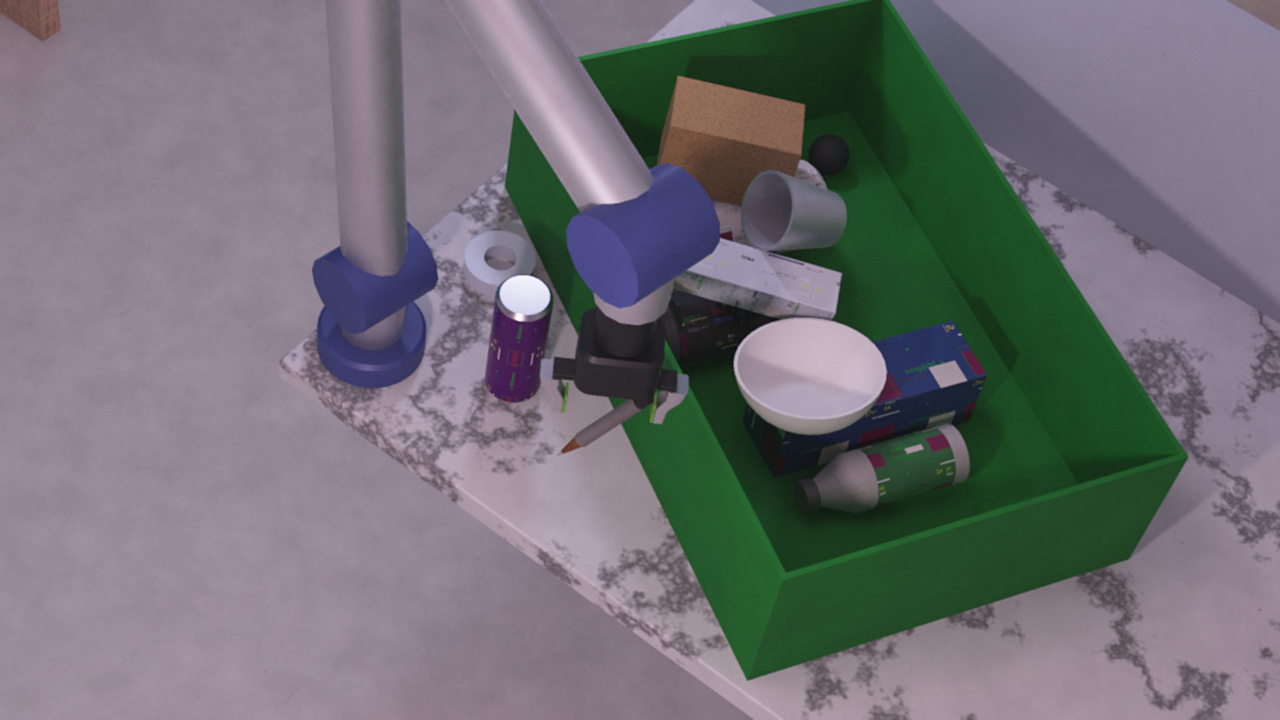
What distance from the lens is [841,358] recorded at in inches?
80.09

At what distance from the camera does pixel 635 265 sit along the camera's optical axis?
158.5 centimetres

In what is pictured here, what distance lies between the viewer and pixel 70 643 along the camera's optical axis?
2.61 metres

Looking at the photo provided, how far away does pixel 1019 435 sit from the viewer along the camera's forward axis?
2132 mm

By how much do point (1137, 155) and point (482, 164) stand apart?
3.820ft

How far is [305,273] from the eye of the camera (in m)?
2.99

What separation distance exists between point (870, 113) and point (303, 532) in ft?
3.01

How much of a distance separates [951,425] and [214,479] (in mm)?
1093

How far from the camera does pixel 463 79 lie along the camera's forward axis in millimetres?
3245

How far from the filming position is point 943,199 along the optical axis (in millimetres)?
2219

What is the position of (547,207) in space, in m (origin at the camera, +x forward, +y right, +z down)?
(2.129, -0.090, -0.148)

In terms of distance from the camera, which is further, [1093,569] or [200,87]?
[200,87]

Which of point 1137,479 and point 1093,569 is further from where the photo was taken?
point 1093,569

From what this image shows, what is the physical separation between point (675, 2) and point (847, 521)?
5.041 ft

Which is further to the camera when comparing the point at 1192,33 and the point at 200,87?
the point at 200,87

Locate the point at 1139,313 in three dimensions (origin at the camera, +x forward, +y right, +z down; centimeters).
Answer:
(225.2, 51.1, -4.8)

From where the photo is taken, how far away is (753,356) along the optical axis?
2.02 metres

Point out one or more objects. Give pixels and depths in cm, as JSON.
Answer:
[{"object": "marker", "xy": [606, 424], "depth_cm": 181.7}, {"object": "box", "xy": [763, 283], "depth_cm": 202.8}]
